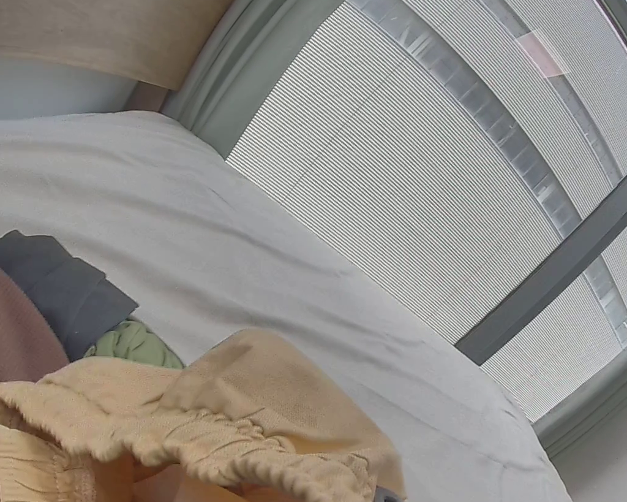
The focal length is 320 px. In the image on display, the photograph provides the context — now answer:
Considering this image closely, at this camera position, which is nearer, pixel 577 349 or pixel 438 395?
pixel 438 395

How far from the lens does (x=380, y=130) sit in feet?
3.751

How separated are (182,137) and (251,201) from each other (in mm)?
289

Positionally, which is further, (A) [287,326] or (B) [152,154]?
(B) [152,154]

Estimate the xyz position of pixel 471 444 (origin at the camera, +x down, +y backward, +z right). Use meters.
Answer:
(0.424, -0.570, 0.355)

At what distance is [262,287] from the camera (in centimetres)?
54.1

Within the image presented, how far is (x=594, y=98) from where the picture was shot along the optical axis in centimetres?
103.2

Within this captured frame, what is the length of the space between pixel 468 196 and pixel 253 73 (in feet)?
2.947

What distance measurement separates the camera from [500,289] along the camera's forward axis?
133.0 centimetres

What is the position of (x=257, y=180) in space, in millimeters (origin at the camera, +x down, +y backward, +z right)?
(-262, -1197, -207)

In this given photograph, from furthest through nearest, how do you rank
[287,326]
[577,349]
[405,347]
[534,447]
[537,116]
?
[577,349] → [537,116] → [534,447] → [405,347] → [287,326]

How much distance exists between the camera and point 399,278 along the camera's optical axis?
132.3cm

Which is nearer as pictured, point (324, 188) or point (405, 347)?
point (405, 347)

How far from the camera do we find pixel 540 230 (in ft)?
4.047

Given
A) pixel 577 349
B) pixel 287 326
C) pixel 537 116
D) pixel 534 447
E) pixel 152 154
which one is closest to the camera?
pixel 287 326

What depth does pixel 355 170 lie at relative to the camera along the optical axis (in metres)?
1.190

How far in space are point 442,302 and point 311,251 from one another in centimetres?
77.3

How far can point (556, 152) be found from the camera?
1.125m

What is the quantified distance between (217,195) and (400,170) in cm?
71.8

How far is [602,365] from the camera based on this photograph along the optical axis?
1284 millimetres

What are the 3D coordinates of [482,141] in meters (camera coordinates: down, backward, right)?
(-0.452, -1.136, 0.634)

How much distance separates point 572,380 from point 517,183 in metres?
1.178

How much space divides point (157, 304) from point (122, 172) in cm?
31.2
